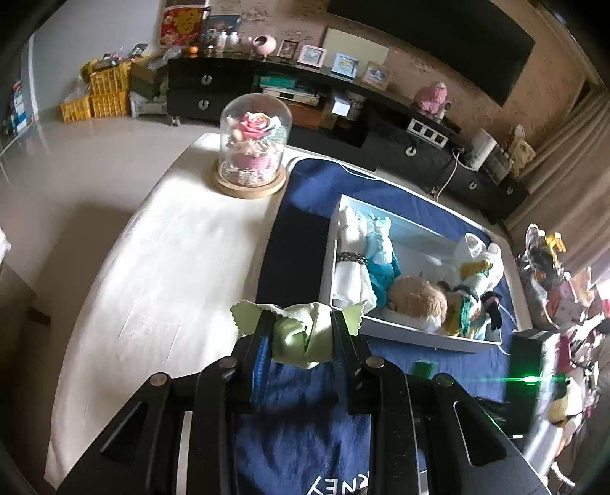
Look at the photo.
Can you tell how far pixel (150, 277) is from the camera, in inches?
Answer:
It's 9.2 inches away.
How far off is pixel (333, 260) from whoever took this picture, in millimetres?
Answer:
Its depth is about 247 millimetres.
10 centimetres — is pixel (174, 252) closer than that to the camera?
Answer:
Nope
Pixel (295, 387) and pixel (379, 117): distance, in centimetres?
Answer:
About 117.6 centimetres, straight-line.
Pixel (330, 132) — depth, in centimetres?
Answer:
Somewhere near 111.3 centimetres.
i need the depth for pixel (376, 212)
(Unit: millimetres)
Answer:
Around 322 millimetres.
